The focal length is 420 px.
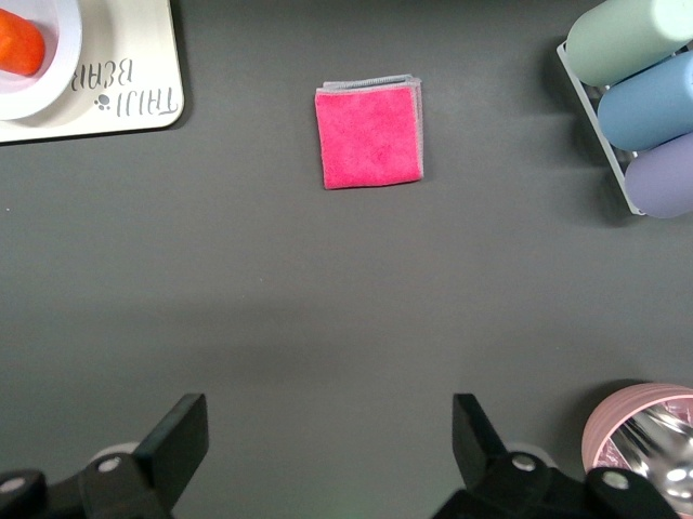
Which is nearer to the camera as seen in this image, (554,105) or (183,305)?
(554,105)

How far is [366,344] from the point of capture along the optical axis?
562 mm

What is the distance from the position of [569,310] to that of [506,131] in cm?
24.2

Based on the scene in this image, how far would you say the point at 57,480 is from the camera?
63.2 cm

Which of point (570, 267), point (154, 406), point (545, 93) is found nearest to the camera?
point (545, 93)

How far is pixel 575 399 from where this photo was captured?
1.825ft

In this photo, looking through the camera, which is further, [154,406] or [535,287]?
[154,406]

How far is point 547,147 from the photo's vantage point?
0.499m

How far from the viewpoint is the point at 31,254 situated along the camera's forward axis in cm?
57.1

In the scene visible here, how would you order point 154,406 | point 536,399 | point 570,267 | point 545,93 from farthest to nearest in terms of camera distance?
point 154,406, point 536,399, point 570,267, point 545,93

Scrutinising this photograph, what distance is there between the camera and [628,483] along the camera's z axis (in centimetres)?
9.2

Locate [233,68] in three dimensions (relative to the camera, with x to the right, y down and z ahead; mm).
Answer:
(-142, -234, 507)

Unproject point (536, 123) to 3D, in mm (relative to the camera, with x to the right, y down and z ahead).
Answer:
(221, -163, 495)

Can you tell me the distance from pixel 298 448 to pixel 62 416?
35.3 centimetres

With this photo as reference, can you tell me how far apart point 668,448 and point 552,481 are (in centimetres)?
54.4

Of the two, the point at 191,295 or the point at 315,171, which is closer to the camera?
the point at 315,171

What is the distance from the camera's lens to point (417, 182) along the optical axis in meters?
0.517

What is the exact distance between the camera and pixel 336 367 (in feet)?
1.873

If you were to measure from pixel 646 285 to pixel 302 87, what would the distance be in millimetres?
495

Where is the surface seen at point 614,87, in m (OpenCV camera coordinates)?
(0.272, -0.179, 0.427)

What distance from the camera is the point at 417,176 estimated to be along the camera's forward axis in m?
0.505

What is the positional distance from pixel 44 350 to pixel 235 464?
1.045 feet

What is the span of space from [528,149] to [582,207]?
97 millimetres
